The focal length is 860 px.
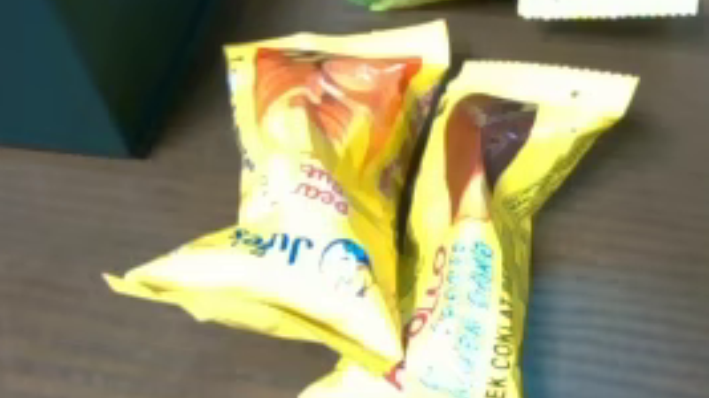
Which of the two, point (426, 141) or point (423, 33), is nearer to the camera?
point (426, 141)

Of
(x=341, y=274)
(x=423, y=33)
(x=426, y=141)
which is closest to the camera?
(x=341, y=274)

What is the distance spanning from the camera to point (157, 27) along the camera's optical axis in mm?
271

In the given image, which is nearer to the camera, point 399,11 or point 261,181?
point 261,181

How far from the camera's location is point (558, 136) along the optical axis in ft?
0.72

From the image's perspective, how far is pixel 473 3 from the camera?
29.0cm

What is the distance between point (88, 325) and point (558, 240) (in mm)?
123

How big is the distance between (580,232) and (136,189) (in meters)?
0.12

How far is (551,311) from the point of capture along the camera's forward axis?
8.48 inches

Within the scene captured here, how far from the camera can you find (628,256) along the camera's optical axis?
223mm

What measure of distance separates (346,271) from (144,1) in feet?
0.38

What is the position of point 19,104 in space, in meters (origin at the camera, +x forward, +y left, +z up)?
(0.254, 0.086, 0.024)

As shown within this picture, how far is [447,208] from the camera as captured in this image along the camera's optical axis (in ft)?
0.68

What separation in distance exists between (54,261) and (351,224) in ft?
0.30

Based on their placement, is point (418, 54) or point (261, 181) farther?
point (418, 54)

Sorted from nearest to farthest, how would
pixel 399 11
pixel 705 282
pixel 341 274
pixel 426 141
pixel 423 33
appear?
pixel 341 274
pixel 705 282
pixel 426 141
pixel 423 33
pixel 399 11

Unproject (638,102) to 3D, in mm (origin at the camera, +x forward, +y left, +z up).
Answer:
(257, -86, 30)

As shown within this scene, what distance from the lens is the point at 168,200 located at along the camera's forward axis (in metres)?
0.25

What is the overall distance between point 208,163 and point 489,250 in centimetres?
9.7

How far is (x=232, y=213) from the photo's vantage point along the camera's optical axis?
24.8 centimetres

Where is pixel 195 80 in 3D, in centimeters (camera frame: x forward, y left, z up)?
(28.2, 4.6, 3.5)

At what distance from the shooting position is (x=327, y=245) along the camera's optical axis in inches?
7.56

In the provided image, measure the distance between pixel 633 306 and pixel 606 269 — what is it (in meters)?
0.01
